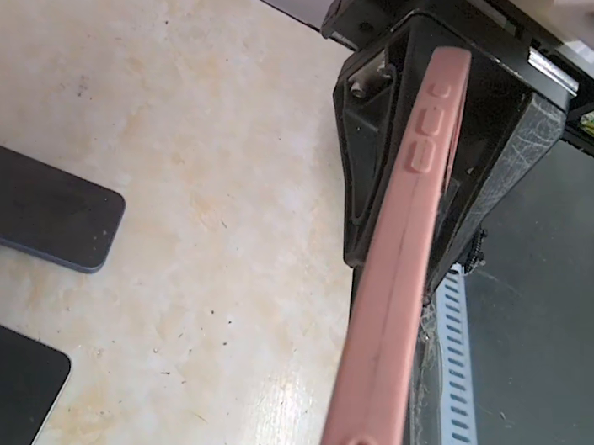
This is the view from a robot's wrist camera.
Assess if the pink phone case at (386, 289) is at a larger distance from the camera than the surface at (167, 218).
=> no
